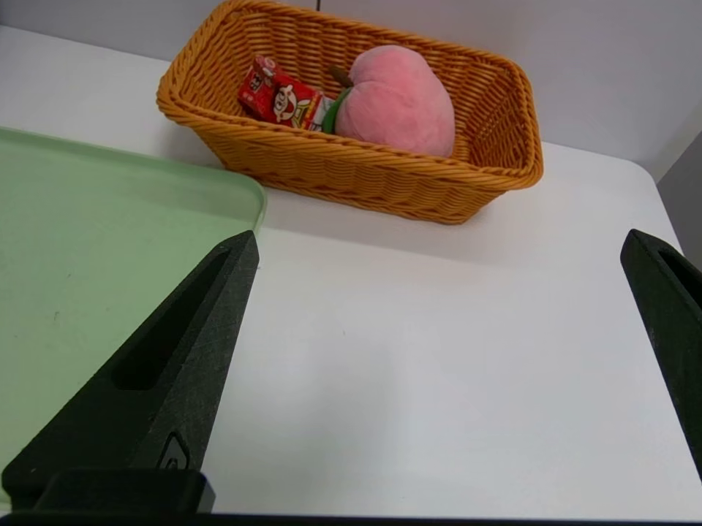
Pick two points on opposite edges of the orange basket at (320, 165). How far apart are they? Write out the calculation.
Real size ≈ 29.1 cm
Opposite edges: (168, 70), (541, 157)
Size in the image = √((541 − 168)² + (157 − 70)²) = 383 px
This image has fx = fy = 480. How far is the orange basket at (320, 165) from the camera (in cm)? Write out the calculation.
Distance from the camera = focal length × real size ÷ size in the image = 480 × 29.1 ÷ 383 = 36.5 cm
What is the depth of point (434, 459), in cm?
29.8
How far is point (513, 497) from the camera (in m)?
0.292
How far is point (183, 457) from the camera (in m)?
0.079
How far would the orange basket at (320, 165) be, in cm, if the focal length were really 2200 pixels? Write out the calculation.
Distance from the camera = focal length × real size ÷ size in the image = 2200 × 29.1 ÷ 383 = 167.2 cm
